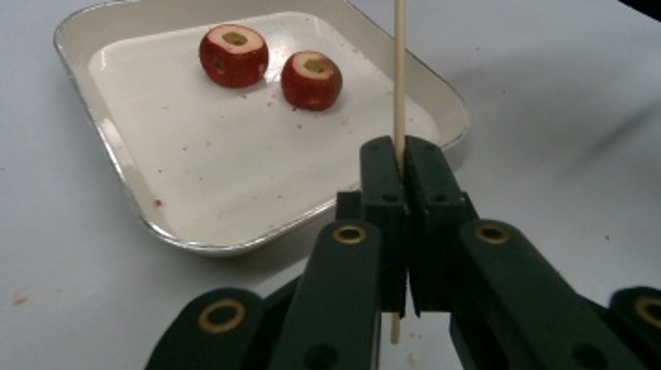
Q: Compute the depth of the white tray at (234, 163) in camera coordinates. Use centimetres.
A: 16.3 centimetres
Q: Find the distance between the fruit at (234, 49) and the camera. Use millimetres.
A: 181 millimetres
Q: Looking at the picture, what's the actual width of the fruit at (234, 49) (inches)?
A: 1.2 inches
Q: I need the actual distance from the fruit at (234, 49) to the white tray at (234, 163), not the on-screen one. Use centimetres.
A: 5.4 centimetres
